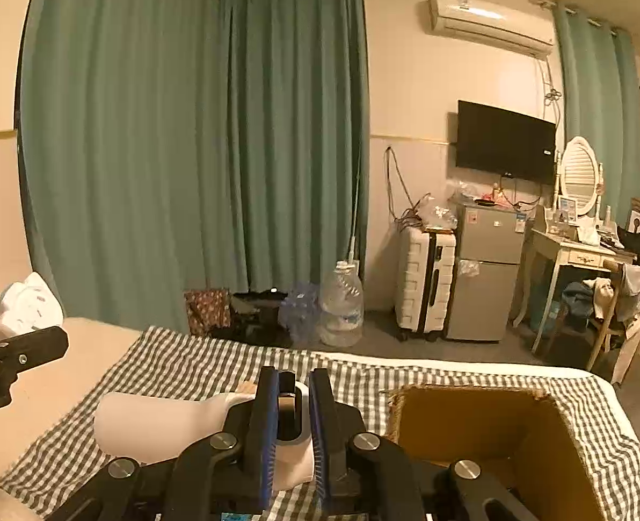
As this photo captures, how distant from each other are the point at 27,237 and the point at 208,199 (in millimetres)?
1288

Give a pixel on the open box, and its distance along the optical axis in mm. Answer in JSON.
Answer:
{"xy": [470, 389], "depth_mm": 344}

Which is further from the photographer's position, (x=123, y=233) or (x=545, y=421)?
(x=123, y=233)

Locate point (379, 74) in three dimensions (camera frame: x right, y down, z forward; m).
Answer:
(0.392, -1.168, 1.826)

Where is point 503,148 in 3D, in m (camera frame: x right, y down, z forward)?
(1.137, -0.705, 1.738)

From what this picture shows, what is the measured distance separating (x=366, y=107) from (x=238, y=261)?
1.336 meters

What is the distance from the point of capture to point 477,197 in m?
1.813

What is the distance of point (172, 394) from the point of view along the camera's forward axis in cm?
50.7

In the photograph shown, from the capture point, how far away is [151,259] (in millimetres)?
1299

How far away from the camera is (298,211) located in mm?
2166

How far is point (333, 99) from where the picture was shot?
1.931 meters

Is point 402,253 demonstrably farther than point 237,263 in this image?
No

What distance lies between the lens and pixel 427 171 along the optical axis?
193.0cm

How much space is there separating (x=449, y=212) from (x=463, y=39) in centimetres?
119.2

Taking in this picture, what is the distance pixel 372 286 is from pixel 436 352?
2.137 ft

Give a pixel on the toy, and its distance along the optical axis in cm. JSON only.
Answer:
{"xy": [24, 306], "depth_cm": 12.7}

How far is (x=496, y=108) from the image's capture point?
1671 mm

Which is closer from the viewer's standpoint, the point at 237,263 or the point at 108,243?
the point at 108,243

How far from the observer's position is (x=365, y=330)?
1905mm
